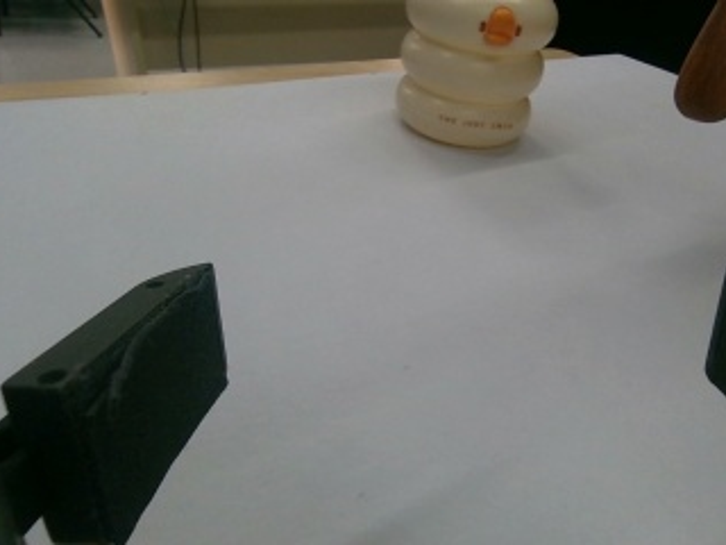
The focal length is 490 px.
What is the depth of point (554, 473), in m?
0.16
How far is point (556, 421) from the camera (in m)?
0.18
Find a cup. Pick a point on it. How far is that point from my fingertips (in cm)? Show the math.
Where the fingertips would meet: pixel (457, 281), depth ≈ 11.2 cm
Cup: pixel (473, 69), depth ≈ 31.9 cm
Ahead = object depth - fingertip depth = 31.9 - 11.2 = 20.7 cm
Right of the fingertips ≈ 2.9 cm
Down from the fingertips ≈ -13.4 cm
Total distance = √(ahead² + right² + down²) = √(20.7² + 2.9² + (-13.4)²) = 24.8 cm
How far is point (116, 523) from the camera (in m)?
0.06
